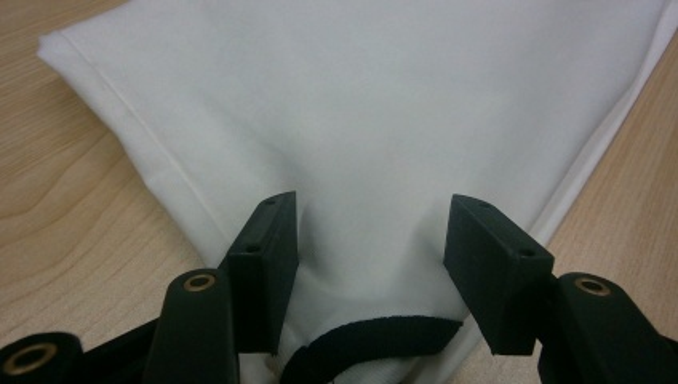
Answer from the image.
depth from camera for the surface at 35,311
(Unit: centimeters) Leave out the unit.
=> 10.0
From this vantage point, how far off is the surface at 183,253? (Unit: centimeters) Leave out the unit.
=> 10.4
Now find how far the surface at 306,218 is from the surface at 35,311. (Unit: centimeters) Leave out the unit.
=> 8.3
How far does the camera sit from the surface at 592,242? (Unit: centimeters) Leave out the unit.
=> 11.9
